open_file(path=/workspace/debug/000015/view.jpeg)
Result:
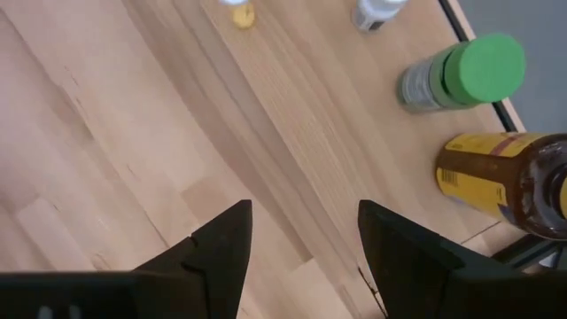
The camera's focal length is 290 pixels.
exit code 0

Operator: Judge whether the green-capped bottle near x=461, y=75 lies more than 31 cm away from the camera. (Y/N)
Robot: N
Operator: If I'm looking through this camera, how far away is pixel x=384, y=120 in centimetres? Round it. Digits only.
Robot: 29
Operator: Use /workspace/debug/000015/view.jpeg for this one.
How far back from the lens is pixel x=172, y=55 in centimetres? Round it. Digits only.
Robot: 32
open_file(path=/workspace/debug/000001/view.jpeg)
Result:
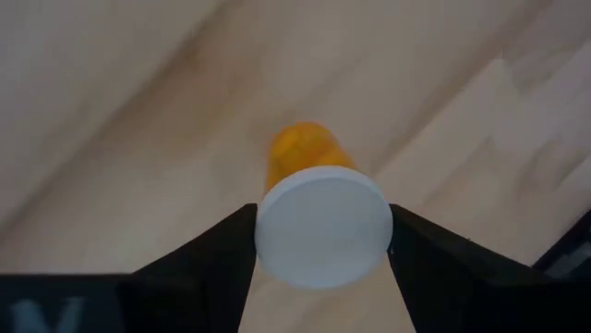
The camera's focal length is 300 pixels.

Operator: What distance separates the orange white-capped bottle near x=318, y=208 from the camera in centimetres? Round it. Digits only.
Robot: 9
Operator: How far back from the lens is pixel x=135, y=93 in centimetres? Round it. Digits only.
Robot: 15
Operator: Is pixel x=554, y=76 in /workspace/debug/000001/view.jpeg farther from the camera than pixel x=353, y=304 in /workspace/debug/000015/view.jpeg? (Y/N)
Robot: N
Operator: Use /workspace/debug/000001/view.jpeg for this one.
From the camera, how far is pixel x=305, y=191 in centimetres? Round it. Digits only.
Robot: 9
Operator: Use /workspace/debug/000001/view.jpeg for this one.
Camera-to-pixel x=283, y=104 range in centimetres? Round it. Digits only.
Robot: 18
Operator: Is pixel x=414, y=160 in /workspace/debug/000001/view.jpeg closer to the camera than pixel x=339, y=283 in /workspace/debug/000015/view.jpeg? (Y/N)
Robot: Y
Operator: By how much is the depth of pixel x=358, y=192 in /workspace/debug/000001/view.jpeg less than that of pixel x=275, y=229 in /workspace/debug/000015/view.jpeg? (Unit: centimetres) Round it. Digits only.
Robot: 26
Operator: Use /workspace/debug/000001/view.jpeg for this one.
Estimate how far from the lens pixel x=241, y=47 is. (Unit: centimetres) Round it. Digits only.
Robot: 16
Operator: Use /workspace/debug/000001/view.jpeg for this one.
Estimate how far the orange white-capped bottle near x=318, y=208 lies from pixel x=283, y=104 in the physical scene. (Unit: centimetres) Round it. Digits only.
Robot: 10
